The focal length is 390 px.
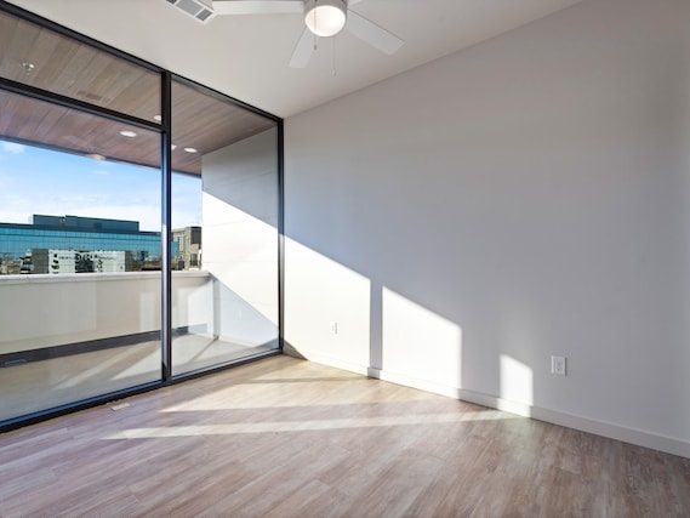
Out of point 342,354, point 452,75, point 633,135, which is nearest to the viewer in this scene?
point 633,135

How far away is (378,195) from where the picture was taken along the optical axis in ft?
11.9

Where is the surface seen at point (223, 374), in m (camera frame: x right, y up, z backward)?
(-1.20, -1.13, -3.79)

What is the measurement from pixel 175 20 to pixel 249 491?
119 inches

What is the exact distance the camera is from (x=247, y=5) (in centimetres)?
208

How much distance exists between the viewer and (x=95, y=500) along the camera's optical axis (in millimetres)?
1903

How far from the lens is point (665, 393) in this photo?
94.7 inches

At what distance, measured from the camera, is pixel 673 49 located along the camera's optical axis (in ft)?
7.80

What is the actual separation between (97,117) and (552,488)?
3.88 metres

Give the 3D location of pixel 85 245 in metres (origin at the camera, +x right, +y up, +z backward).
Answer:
(-1.97, 0.10, -2.87)

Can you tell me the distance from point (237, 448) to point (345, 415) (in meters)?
0.82

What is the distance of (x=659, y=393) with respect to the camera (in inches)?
95.3

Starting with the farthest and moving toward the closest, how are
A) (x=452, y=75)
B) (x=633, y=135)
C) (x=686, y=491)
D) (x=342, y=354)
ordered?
1. (x=342, y=354)
2. (x=452, y=75)
3. (x=633, y=135)
4. (x=686, y=491)

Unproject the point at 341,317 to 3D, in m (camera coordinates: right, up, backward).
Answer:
(-0.04, -0.59, -3.96)

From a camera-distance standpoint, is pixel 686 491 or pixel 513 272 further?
pixel 513 272

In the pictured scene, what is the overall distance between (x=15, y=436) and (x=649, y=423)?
13.2 feet

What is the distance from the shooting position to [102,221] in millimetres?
2973

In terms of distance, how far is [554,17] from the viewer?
2736mm

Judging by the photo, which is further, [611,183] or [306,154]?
[306,154]

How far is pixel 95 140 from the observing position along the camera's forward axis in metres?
2.95

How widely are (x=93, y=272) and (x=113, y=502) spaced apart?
1.72 m

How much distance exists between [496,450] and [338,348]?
188 centimetres

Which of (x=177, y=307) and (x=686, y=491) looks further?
(x=177, y=307)
